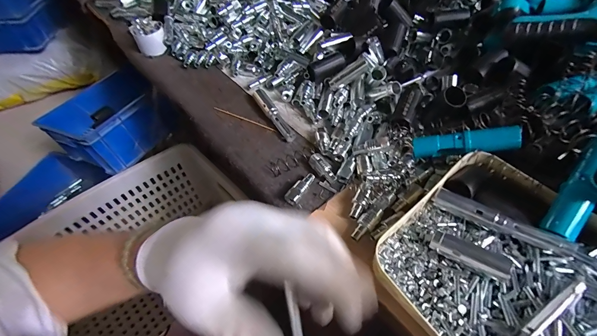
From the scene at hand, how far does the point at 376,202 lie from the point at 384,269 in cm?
9.8

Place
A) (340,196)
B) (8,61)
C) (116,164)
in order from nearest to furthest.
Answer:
(340,196) → (116,164) → (8,61)

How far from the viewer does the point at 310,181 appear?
0.404 metres

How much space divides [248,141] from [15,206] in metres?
1.168

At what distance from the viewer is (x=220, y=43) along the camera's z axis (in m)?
0.618

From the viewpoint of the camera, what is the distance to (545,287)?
26.6cm

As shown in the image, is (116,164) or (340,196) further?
(116,164)

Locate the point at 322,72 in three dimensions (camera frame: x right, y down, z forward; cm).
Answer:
(4.3, -16.6, 50.4)

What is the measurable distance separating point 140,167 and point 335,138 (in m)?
0.606

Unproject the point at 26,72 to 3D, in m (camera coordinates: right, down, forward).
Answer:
(-1.356, -0.475, 1.439)

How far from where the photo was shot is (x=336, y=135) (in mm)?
458

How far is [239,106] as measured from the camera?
547 millimetres

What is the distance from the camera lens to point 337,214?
1.238 feet

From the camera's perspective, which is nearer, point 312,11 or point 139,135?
point 312,11

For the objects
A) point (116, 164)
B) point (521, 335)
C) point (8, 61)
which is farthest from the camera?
point (8, 61)

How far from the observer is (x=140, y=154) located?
2.879 ft

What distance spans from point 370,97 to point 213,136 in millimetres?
280

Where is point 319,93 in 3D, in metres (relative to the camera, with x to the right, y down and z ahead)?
(0.039, -0.136, 0.524)

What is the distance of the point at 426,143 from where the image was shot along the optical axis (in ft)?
1.308

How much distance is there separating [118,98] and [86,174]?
40.3 cm

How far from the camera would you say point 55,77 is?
1.505m

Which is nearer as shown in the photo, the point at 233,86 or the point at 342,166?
the point at 342,166

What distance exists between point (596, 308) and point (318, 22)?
0.588 metres
